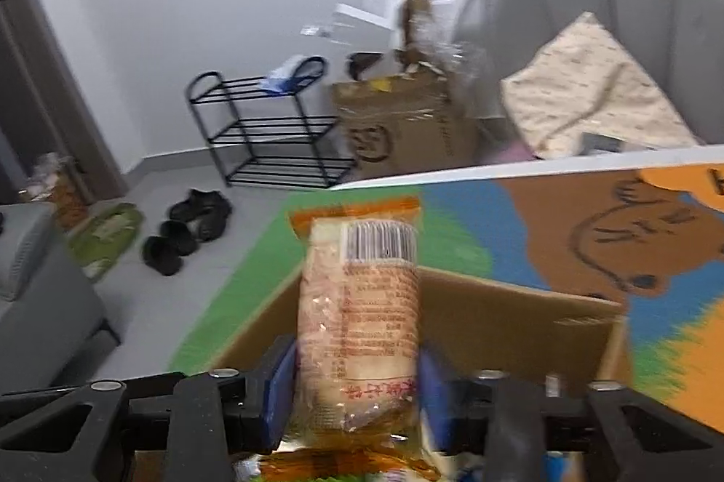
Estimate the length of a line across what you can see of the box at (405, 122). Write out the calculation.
True size ≈ 41.8 cm
Opposite edges: (346, 133), (463, 113)
Size in pixels = √((463 − 346)² + (133 − 113)²) = 119 px
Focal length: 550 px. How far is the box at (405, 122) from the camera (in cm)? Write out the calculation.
Depth = focal length × true size / size in pixels = 550 × 41.8 / 119 = 193.2 cm
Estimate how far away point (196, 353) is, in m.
0.40
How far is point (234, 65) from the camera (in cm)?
228.2
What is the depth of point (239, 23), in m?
2.14
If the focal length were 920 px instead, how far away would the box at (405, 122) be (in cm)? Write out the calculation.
Depth = focal length × true size / size in pixels = 920 × 41.8 / 119 = 323.2 cm
